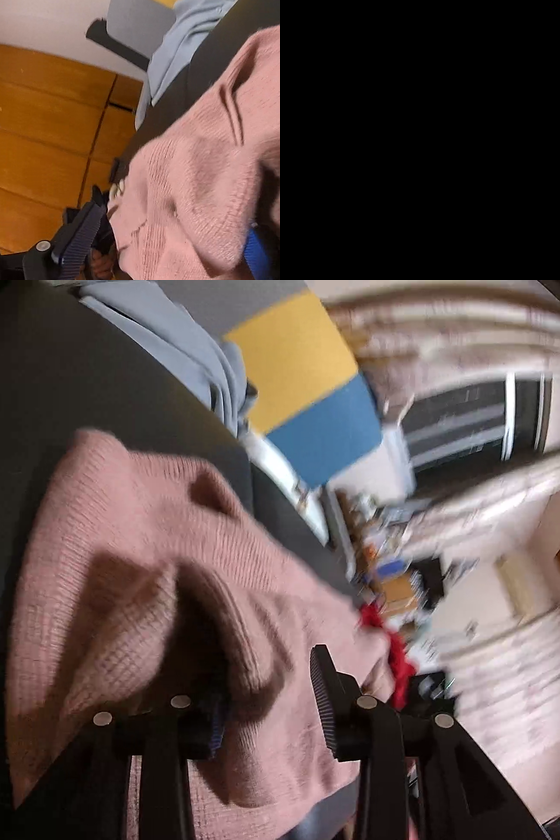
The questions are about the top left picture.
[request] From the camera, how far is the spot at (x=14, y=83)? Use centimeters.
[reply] 139.0 cm
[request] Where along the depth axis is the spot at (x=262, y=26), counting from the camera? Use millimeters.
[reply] 189 mm
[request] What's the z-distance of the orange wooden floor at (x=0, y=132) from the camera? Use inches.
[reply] 48.2 in
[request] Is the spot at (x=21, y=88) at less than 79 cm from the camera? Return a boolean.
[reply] false
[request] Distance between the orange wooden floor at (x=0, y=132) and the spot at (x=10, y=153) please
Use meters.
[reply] 0.190 m
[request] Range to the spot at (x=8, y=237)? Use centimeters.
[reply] 98.8 cm
